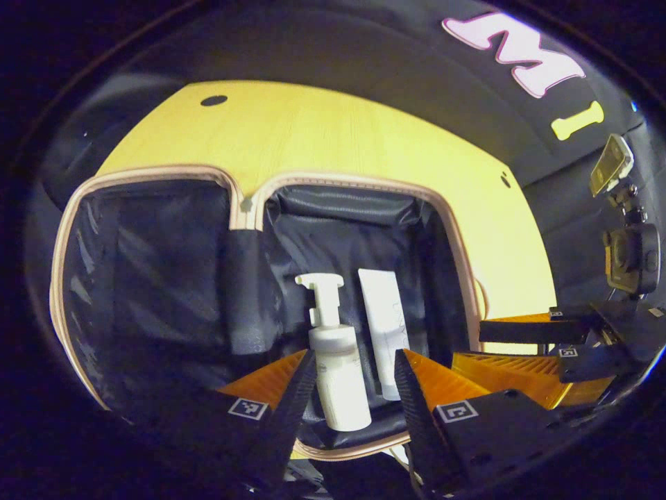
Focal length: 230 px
What is the distance between the camera and the white tube at [386, 326], in centimeters? No need to be exact. Number only.
22
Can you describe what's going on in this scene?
An open bag with a dark lining and light pinkish trim sits on a pale wooden surface, with a white pump bottle and a white tube inside it. Gripper fingers with orange and black parts reach in from the lower edge of the view. The background is dark, with a large pale letter M near the top right.
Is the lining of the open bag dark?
Yes, it's dark.
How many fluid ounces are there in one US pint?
16 US fluid ounces
How much more depth does the white pump bottle at [338, 371] have than the spot at [445, 373], in centimeters? No need to be exact. Number only.
7
I need the actual distance from the white pump bottle at [338, 371] to the white tube at [386, 326], not the on-screen one. (Unit: centimeters) No need to be exact. Number only.
8
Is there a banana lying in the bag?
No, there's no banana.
Determine the distance from the spot at [445, 373] to the spot at [540, 259]. (Unit: centimeters) No need to be exact. Number only.
66
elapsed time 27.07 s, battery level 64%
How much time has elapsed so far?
27.07 s
